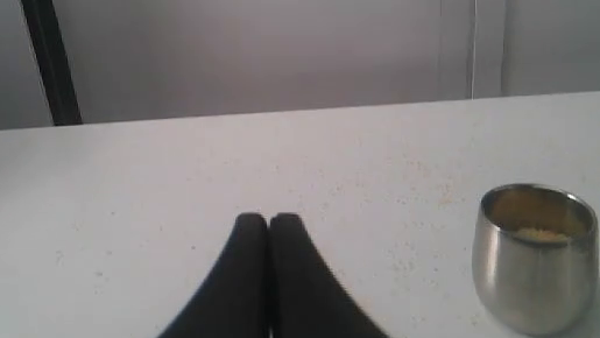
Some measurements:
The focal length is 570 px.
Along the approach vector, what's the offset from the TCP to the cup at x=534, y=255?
Roughly 18.5 cm.
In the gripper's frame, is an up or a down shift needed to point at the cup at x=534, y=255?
Shift down.
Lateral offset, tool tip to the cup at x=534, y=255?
Maybe 15.9 cm right.
